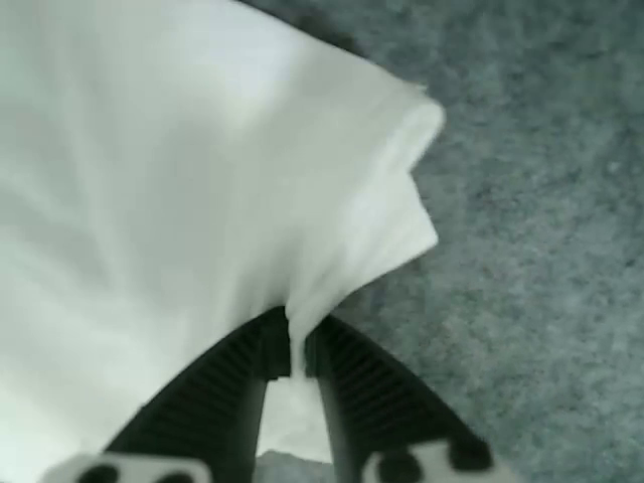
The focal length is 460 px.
Tell me how far into the scene the spot at (121, 345) sits, measured from the camera.
[a] 58mm [b] 98mm [c] 164mm [d] 35mm
c
If you measured straight from the spot at (161, 317) to the spot at (310, 451) with a ruler, what would you get?
[a] 124mm [b] 46mm [c] 75mm
c
dist the spot at (381, 390) to the spot at (121, 345)?
[a] 193mm [b] 99mm
b
Looking at this photo, what's the depth of the spot at (161, 317)?
[a] 88mm [b] 293mm [c] 537mm [d] 160mm
d
Depth-wise, the spot at (381, 390) or the spot at (205, 245): which comes first?
[a] the spot at (381, 390) [b] the spot at (205, 245)
a
Along the viewing direction, how far away is the spot at (63, 266)?
[a] 75mm [b] 153mm
b
Compute the depth of the spot at (310, 451) in camera coordinates.
[a] 354mm [b] 723mm [c] 85mm [d] 174mm
d
